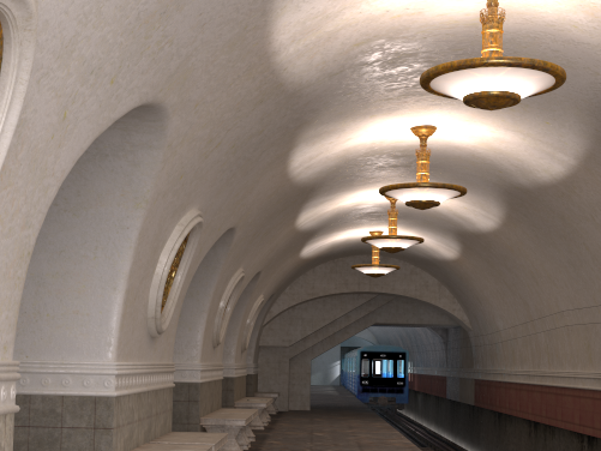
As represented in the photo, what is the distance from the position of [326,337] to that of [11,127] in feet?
80.7

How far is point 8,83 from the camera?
418cm

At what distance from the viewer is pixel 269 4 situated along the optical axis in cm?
677

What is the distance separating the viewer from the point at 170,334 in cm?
1090

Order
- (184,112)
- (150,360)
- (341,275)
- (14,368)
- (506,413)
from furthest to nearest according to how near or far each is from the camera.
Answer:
1. (341,275)
2. (506,413)
3. (150,360)
4. (184,112)
5. (14,368)

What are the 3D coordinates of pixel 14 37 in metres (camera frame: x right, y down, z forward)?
(-1.08, -0.71, 4.02)

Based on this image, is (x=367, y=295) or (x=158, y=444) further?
(x=367, y=295)

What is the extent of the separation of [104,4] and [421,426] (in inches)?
1457

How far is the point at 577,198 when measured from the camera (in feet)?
42.4

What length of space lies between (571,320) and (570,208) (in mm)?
3552

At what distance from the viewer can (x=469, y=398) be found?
91.5 ft

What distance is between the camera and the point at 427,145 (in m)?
13.4

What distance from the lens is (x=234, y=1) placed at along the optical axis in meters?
6.32

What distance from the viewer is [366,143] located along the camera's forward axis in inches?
508

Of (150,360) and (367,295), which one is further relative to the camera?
(367,295)

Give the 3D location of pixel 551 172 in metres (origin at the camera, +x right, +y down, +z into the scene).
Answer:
(2.97, -0.63, 12.75)

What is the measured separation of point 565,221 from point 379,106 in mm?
4130

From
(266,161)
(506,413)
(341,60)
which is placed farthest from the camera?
(506,413)

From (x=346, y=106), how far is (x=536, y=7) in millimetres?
2832

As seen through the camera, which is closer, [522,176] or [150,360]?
[150,360]

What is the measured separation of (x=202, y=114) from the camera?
304 inches

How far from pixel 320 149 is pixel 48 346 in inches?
201

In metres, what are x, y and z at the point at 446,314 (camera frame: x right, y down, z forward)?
(3.75, 2.30, 27.32)
